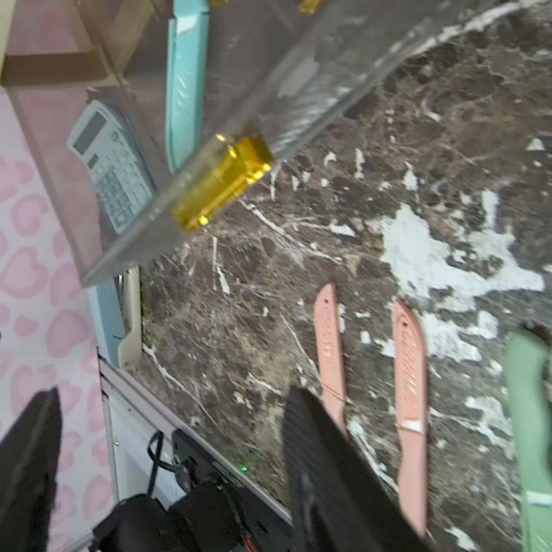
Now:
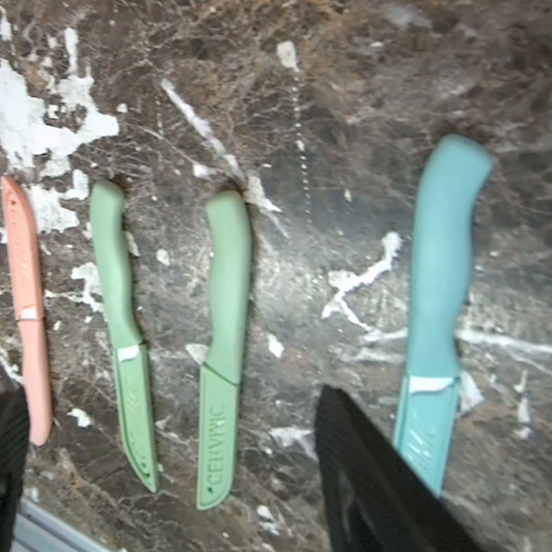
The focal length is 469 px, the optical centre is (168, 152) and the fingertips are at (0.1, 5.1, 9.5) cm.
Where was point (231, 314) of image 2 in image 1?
out of view
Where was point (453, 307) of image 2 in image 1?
out of view
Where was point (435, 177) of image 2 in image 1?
out of view
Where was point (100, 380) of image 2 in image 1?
[493, 511]
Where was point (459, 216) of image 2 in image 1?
out of view
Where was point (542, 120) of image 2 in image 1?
out of view
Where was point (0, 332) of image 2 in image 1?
[369, 430]
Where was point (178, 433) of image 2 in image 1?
out of view
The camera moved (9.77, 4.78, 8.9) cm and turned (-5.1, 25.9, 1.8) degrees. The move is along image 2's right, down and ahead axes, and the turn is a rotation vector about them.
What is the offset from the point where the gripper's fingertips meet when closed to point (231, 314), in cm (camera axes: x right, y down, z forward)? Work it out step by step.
Match in image 1: out of view, so can't triangulate
Estimated depth ≈ 21.3 cm
Right of the camera ≈ 2.8 cm
Down from the camera ≈ 6.9 cm
From the fingertips = (right, down, depth) - fingertips = (2.8, 6.9, 21.3) - (0.1, 5.1, 9.5) = (2.7, 1.8, 11.8) cm
Between the fingers? no
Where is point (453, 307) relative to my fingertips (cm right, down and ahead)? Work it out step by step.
Match in image 1: out of view, so can't triangulate
Estimated depth ≈ 16.8 cm
Right of the camera ≈ 10.2 cm
Down from the camera ≈ 5.2 cm
From the fingertips = (right, down, depth) - fingertips = (10.2, 5.2, 16.8) - (0.1, 5.1, 9.5) = (10.1, 0.1, 7.3) cm
Between the fingers? no
